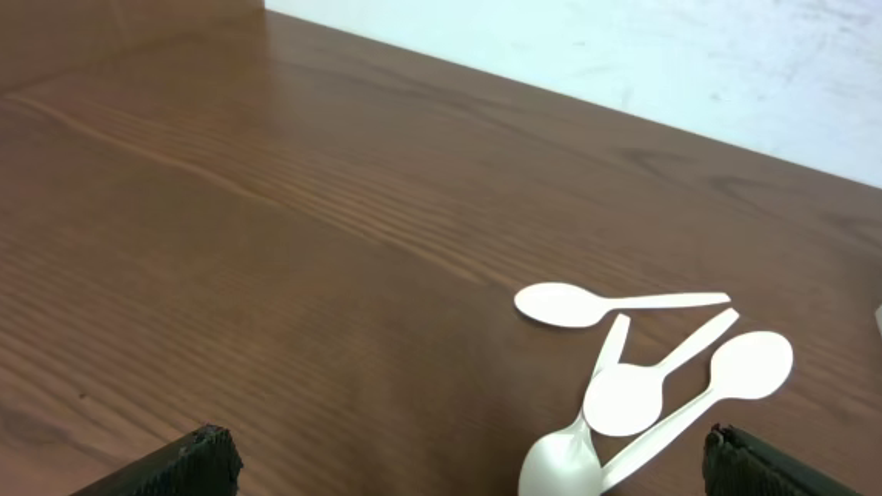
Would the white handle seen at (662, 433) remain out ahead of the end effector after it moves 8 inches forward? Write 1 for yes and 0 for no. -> 0
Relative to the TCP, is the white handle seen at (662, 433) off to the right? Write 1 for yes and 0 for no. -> 1
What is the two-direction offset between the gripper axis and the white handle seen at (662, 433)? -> right: 4.2 inches, down: 4.7 inches
